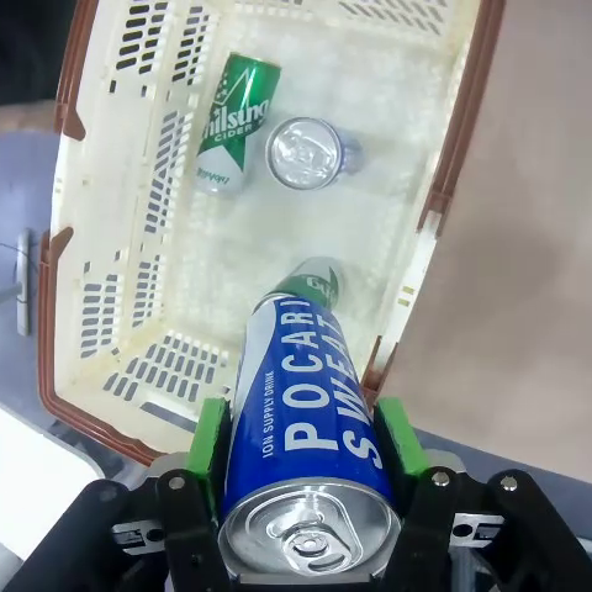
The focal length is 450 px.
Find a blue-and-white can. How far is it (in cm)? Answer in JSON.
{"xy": [308, 496], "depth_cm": 9.9}
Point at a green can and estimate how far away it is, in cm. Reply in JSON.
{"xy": [248, 80], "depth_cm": 36.0}
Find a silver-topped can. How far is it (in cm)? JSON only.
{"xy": [308, 153], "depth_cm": 29.0}
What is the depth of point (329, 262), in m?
0.443
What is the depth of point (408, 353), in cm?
44.9
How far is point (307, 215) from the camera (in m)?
0.434
